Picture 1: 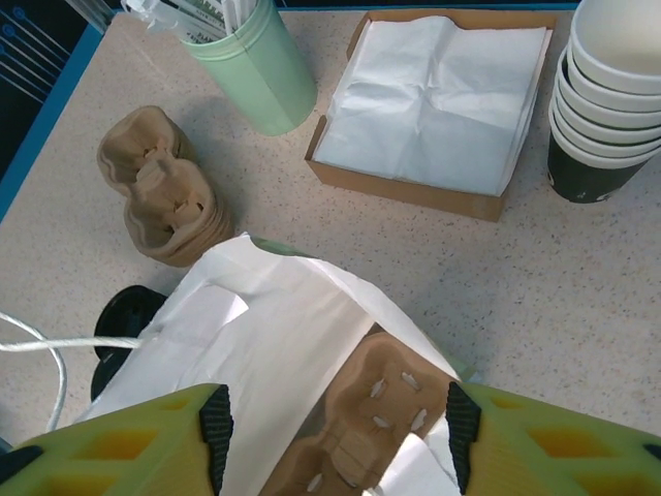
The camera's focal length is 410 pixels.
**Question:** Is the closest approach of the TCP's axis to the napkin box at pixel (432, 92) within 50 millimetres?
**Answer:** No

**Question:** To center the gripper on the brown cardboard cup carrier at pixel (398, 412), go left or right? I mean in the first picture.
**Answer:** The brown cardboard cup carrier at pixel (398, 412)? right.

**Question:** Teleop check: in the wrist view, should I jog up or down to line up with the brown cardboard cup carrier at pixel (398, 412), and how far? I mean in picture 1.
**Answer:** Approximately 230 millimetres down.

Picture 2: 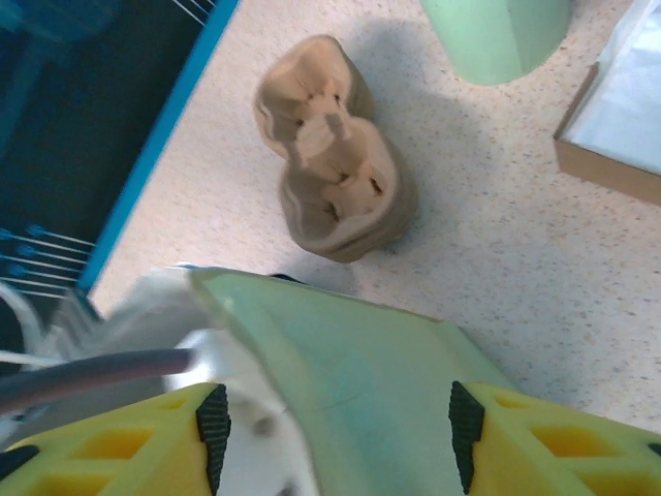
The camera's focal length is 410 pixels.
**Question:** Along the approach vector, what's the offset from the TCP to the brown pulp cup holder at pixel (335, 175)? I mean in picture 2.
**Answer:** Around 297 millimetres forward.

